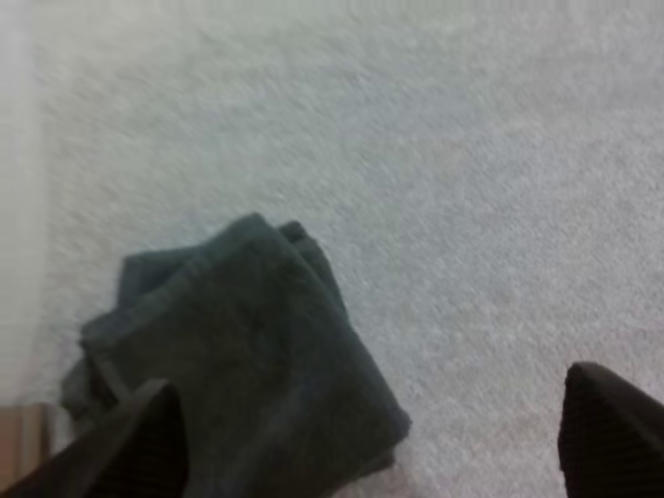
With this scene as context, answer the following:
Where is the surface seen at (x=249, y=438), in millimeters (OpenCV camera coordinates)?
(-49, 93, 330)

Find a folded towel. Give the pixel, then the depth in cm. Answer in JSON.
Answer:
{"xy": [250, 362], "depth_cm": 34.6}

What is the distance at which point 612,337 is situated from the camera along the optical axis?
1.271 ft

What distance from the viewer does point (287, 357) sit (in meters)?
0.343

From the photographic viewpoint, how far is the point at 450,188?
0.425 m

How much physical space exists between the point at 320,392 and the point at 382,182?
159 mm

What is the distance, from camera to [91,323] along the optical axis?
0.359 m

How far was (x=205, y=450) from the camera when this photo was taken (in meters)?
0.333

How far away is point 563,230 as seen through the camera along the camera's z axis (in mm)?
413

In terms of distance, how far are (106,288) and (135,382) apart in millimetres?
84

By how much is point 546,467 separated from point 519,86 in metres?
0.257

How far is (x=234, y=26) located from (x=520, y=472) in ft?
1.191

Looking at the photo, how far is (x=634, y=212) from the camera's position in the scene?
41.7cm

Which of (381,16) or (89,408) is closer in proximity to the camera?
(89,408)

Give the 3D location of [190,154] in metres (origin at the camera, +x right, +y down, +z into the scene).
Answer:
(-0.106, -0.073, 0.436)

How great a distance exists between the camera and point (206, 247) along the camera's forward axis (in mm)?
359

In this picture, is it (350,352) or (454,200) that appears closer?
(350,352)

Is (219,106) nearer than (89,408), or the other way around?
(89,408)
